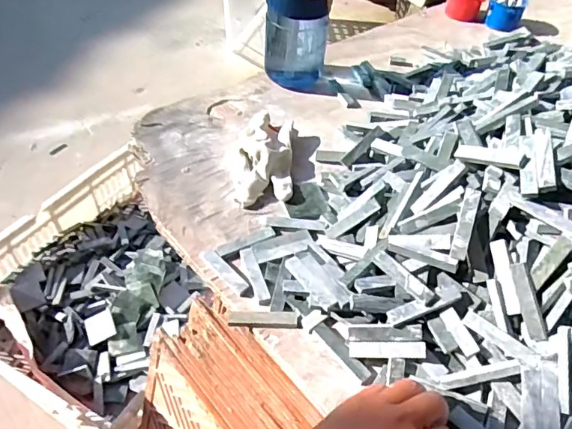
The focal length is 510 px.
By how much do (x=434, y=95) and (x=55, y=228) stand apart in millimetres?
650

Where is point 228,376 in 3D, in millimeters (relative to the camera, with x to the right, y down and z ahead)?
(-68, 191, 607)

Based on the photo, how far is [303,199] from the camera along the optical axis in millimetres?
548

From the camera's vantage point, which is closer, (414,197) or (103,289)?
(414,197)

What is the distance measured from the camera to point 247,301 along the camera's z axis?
47.5 cm

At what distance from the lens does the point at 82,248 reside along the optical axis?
2.927ft

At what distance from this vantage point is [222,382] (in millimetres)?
602

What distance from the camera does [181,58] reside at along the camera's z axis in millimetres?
1266

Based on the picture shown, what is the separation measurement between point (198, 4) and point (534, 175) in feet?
4.318

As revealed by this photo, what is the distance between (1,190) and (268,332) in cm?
71.6

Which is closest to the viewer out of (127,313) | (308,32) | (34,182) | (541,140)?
(541,140)

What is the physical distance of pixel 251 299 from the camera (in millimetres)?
476

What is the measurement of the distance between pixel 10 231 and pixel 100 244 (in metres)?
0.149

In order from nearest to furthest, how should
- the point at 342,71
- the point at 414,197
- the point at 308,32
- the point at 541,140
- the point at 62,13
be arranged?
the point at 541,140, the point at 414,197, the point at 308,32, the point at 342,71, the point at 62,13

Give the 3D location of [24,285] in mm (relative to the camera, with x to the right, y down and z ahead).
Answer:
(-409, 111, 809)

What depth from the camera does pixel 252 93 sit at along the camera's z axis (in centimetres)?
66.5

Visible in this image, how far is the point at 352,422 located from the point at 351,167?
0.314 metres

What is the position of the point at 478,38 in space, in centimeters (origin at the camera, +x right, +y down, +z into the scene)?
(30.5, -27.8, 80.6)

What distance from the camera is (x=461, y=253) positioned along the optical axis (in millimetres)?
427

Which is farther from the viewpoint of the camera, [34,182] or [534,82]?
[34,182]

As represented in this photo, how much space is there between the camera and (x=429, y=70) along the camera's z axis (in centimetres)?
71.6

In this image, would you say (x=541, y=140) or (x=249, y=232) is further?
(x=249, y=232)

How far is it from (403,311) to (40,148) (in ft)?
2.770
